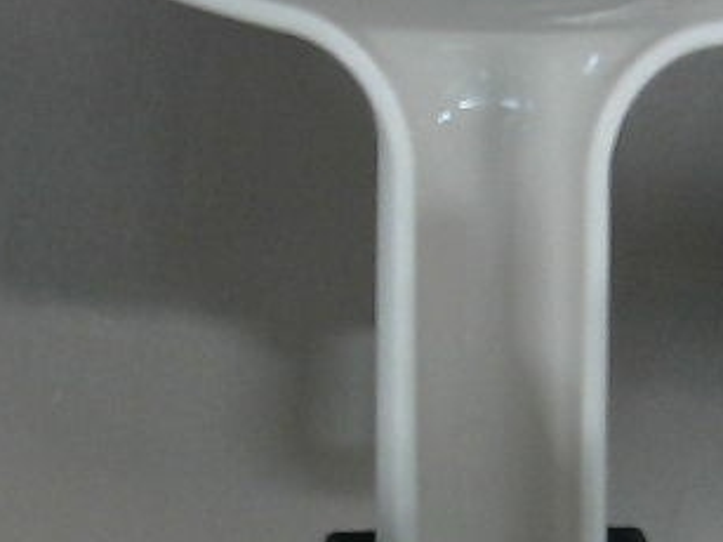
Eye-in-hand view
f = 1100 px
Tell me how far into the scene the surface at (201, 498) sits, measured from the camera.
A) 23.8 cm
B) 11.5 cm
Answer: A) 23.8 cm
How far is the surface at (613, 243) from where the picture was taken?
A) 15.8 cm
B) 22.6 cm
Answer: B) 22.6 cm
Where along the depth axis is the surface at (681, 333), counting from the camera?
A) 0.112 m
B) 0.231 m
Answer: B) 0.231 m
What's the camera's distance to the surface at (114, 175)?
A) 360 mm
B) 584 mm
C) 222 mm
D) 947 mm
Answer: C) 222 mm
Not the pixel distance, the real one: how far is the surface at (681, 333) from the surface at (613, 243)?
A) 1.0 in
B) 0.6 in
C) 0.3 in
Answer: A) 1.0 in
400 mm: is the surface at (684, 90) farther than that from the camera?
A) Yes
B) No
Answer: B) No
